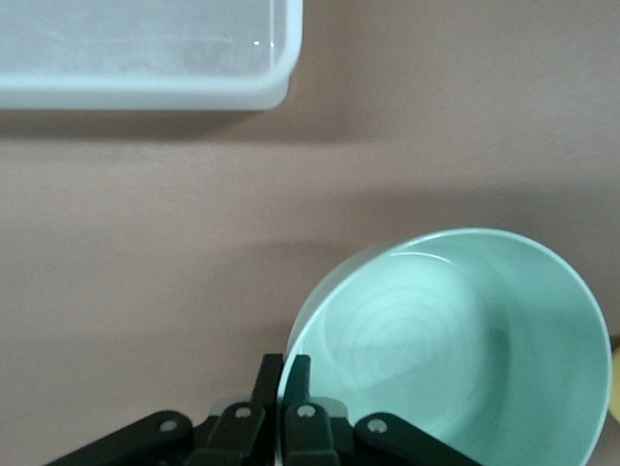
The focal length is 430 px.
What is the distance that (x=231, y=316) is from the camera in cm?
23.6

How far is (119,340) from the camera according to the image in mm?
237

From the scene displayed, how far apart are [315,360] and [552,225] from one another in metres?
0.149

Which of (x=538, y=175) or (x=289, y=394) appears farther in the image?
(x=538, y=175)

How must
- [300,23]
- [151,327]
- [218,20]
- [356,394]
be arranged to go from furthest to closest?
[151,327], [218,20], [356,394], [300,23]

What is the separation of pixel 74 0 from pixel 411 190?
195 mm

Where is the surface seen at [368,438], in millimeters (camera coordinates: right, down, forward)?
(15, 51, 106)

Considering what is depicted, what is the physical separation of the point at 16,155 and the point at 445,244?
0.718ft

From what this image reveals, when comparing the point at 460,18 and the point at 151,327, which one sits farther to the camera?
the point at 151,327

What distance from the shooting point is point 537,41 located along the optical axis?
216 mm

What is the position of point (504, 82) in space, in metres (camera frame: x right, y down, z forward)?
(0.100, -0.077, 0.219)

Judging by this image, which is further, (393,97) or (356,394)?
(393,97)

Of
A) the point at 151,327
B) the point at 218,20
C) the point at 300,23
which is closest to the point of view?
the point at 300,23

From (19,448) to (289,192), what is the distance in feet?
0.707

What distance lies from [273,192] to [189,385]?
11.9 centimetres

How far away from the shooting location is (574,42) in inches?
8.52

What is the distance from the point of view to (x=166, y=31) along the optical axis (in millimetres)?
214

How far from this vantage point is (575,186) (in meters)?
0.227

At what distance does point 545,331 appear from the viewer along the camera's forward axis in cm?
16.9

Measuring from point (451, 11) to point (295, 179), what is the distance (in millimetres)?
115

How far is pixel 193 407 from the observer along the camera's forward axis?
0.799ft

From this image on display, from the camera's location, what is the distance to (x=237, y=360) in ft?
0.785

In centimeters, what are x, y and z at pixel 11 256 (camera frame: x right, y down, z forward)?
(-16.1, 1.3, 23.0)
